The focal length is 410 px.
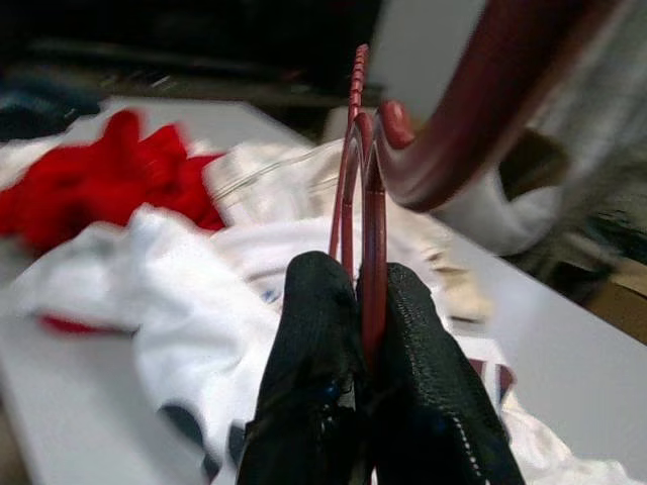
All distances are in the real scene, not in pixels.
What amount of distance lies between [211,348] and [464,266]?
0.456m

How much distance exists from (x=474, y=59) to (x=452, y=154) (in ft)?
0.050

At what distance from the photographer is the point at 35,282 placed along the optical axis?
344mm

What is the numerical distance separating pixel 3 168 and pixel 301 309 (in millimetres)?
598

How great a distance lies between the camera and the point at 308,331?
6.5 centimetres

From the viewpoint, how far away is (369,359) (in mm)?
68

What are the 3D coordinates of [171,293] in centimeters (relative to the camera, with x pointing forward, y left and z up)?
(31.3, 11.7, -4.2)

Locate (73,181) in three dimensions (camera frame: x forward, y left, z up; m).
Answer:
(0.461, 0.284, 0.065)

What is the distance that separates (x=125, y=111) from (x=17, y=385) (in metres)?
0.311

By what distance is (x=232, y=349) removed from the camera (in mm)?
295

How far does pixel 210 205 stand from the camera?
0.470 m

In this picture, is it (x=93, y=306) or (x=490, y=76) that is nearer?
(x=490, y=76)

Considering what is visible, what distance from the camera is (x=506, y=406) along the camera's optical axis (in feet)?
1.281

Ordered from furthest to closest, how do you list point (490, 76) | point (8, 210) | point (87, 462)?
point (8, 210) > point (87, 462) > point (490, 76)

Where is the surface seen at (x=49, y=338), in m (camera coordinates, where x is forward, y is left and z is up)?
(0.345, 0.233, -0.085)

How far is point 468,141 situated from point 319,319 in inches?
1.47

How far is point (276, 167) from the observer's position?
1.554 ft

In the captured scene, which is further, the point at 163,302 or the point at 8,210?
the point at 8,210

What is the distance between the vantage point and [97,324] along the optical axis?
36.7 centimetres

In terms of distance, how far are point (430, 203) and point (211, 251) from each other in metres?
0.328

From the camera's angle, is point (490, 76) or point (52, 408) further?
point (52, 408)

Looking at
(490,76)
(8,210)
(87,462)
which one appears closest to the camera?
(490,76)

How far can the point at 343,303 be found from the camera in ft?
0.232
